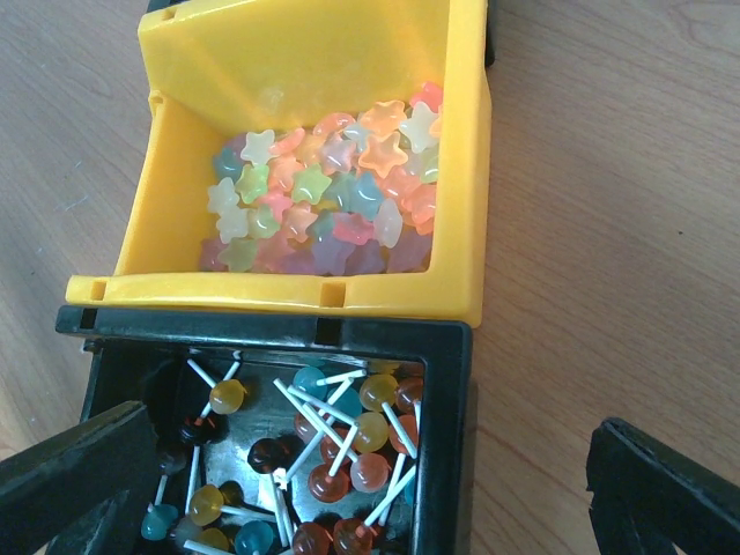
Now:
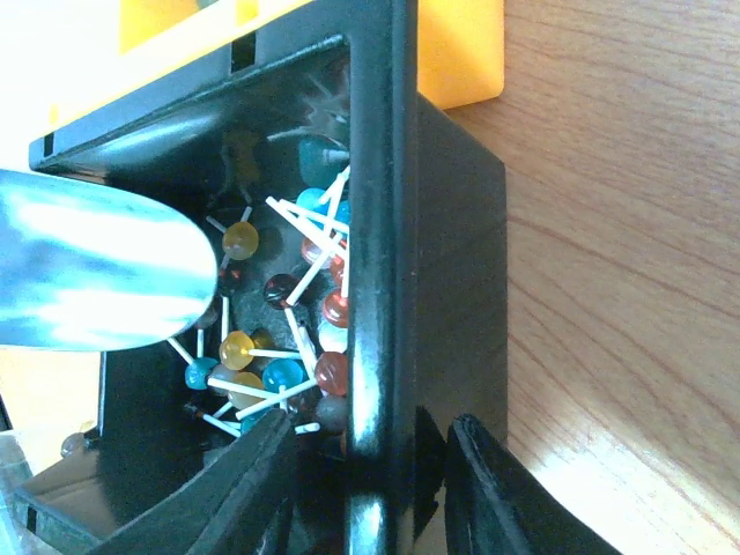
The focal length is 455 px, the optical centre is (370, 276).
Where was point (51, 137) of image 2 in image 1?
[93, 312]
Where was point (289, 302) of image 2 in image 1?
[274, 470]
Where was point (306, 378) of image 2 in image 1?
[280, 544]
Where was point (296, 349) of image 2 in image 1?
[268, 510]
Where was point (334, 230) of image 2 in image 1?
[328, 414]
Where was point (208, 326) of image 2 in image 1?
[174, 473]
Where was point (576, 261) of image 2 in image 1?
[528, 474]
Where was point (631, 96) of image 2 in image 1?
[573, 354]
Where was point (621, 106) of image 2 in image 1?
[565, 360]
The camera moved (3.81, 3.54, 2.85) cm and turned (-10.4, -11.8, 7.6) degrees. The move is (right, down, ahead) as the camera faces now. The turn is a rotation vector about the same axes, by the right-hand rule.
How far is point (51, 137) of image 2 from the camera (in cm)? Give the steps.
In image 1: (93, 312)
Lens distortion: small
Corrected for the turn = (93, 312) rotated by (10.4, 11.8, -7.6) degrees = (210, 257)
Shift in x = 210 - 51 = 159 px
Pixels from centre = 210 - 370 = -160 px
Depth = (focal length × move right - pixels from centre × move ahead) / shift = (455 × 3.81 - (-160) × 2.85) / 159 = (1733.55 - (-456)) / 159 = 2189.55 / 159 = 13.8 cm
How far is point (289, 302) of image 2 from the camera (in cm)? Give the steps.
In image 1: (274, 470)
Lens distortion: small
Corrected for the turn = (274, 470) rotated by (10.4, 11.8, -7.6) degrees = (391, 380)
Shift in x = 391 - 289 = 102 px
Pixels from centre = 391 - 370 = 21 px
Depth = (focal length × move right - pixels from centre × move ahead) / shift = (455 × 3.81 - 21 × 2.85) / 102 = (1733.55 - 59.85) / 102 = 1673.7 / 102 = 16.4 cm
